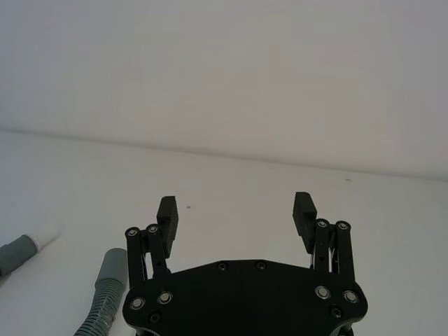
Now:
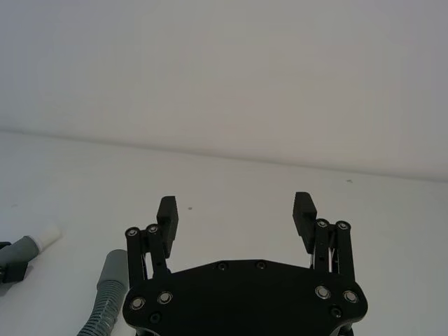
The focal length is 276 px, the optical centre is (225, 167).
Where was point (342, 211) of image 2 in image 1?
[342, 210]
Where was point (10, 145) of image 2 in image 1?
[9, 145]
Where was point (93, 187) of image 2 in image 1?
[92, 186]
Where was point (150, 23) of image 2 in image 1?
[150, 22]
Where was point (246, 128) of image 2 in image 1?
[245, 128]
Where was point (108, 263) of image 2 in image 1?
[106, 262]
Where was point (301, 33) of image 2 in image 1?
[301, 32]
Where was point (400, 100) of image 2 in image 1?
[400, 100]
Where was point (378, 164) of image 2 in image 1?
[378, 164]
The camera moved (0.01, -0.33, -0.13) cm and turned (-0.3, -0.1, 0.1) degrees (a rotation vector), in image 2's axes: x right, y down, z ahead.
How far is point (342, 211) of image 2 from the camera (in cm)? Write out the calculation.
Same point in image 1: (342, 210)
Lens distortion: small
With the camera's turn undone = (342, 210) rotated by (0.3, 0.1, -0.1) degrees = (343, 208)
Shift in y = 208 - 211 = -3 px, too small to triangulate
Depth by eye ≈ 39.1 cm
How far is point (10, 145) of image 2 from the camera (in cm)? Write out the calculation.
Same point in image 1: (9, 145)
Lens distortion: small
With the camera's turn undone = (9, 145) rotated by (0.3, 0.1, -0.1) degrees = (10, 144)
Shift in y = 144 - 145 = -1 px, too small to triangulate
Depth by eye ≈ 50.7 cm
